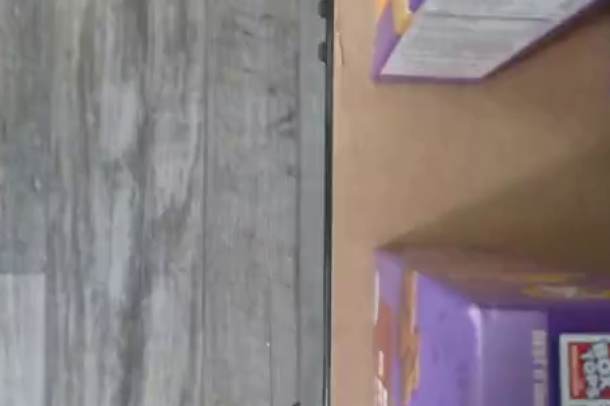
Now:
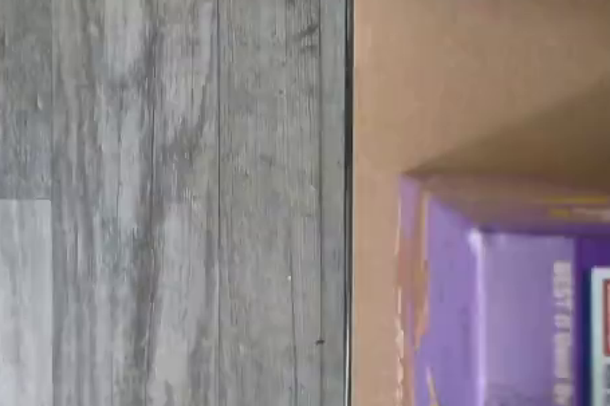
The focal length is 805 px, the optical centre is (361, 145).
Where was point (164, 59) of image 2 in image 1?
[155, 143]
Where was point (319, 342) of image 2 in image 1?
[296, 405]
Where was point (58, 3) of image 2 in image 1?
[58, 92]
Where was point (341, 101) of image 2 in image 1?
[317, 181]
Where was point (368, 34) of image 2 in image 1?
[346, 125]
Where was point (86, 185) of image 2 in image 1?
[79, 260]
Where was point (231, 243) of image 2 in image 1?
[214, 313]
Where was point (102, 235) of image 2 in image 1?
[93, 307]
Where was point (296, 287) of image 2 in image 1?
[275, 354]
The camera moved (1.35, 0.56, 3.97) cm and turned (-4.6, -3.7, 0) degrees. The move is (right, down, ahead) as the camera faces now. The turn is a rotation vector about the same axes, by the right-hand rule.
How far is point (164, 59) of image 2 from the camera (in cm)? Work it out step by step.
Same point in image 1: (155, 143)
Lens distortion: small
Corrected for the turn = (155, 143) rotated by (4.6, 3.7, 0) degrees = (209, 79)
Disparity in x = 209 − 164 = 45 px
Pixels from centre = 209 − 361 = -152 px
Depth = (focal length × move right − pixels from centre × move ahead) ÷ disparity = (805 × 1.35 − (-152) × 3.97) ÷ 45 = (1086.75 − (-603.44)) ÷ 45 = 1690.19 ÷ 45 = 37.6 cm
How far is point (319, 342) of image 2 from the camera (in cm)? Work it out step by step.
Same point in image 1: (296, 405)
Lens distortion: small
Corrected for the turn = (296, 405) rotated by (4.6, 3.7, 0) degrees = (349, 335)
Disparity in x = 349 − 319 = 30 px
Pixels from centre = 349 − 361 = -12 px
Depth = (focal length × move right − pixels from centre × move ahead) ÷ disparity = (805 × 1.35 − (-12) × 3.97) ÷ 30 = (1086.75 − (-47.64)) ÷ 30 = 1134.39 ÷ 30 = 37.8 cm
